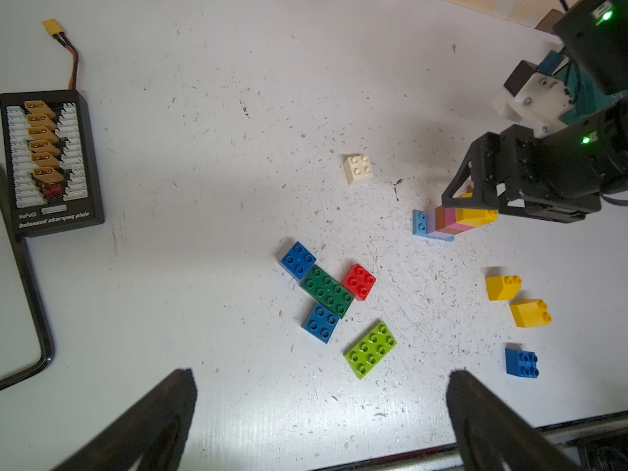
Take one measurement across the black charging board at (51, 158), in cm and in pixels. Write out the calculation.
Actual span ≈ 14.6 cm
Endpoints: (44, 91), (59, 231)
Span in pixels = √((59 - 44)² + (231 - 91)²) = 141 px
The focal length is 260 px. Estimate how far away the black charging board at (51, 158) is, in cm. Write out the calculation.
Depth = focal length × actual span / span in pixels = 260 × 14.6 / 141 = 26.9 cm
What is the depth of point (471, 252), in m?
0.396
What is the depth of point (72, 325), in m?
0.258
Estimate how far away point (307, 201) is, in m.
0.349
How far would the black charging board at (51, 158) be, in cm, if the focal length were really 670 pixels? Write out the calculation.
Depth = focal length × actual span / span in pixels = 670 × 14.6 / 141 = 69.4 cm
